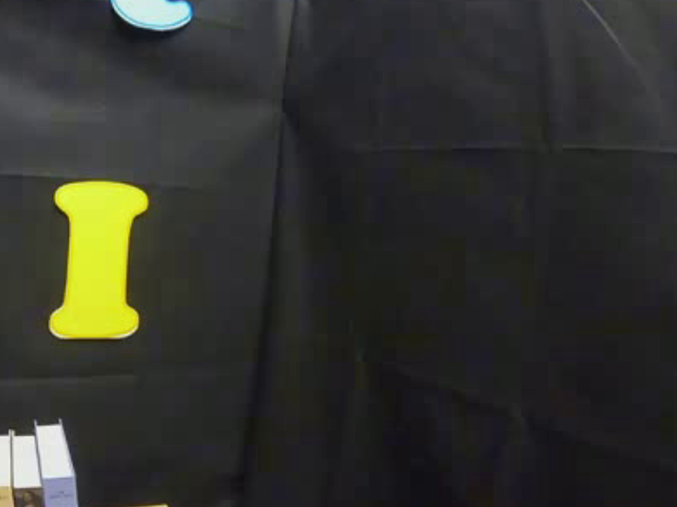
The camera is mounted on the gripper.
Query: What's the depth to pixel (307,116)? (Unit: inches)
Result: 42.0 inches or so.
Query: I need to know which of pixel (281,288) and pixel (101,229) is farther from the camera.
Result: Pixel (281,288) is further.
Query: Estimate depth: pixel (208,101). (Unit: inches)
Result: Around 40.2 inches.
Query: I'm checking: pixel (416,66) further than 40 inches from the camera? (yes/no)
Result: No
